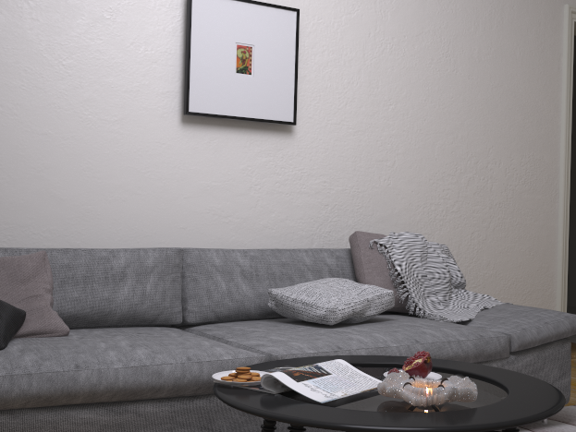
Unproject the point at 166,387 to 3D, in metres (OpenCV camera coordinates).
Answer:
(-0.37, 0.53, 2.58)

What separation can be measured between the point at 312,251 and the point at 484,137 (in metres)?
1.50

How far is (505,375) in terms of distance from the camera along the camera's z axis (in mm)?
2373

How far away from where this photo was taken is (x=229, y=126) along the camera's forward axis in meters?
3.95

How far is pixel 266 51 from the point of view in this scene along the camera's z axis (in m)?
3.97

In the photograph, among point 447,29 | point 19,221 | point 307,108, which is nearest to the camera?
point 19,221

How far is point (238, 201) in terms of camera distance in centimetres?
398

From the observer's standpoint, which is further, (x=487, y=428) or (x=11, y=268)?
(x=11, y=268)

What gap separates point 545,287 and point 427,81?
60.0 inches

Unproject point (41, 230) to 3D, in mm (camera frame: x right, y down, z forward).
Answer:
(-1037, 60, 3546)

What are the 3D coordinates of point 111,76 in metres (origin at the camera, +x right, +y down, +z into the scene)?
(-0.77, -0.62, 3.68)

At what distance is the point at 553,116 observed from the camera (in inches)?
197

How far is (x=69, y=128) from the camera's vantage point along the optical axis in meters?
3.60

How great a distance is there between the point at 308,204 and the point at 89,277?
129cm

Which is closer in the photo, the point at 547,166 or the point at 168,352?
the point at 168,352

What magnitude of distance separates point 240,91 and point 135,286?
43.6 inches

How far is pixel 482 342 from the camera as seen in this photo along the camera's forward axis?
3224mm

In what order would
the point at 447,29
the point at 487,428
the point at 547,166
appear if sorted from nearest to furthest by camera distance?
1. the point at 487,428
2. the point at 447,29
3. the point at 547,166

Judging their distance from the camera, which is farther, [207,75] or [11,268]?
[207,75]

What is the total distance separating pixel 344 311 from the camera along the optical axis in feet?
10.7

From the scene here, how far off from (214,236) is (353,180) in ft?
2.74

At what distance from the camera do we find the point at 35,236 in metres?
3.54

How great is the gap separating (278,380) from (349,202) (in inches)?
87.0
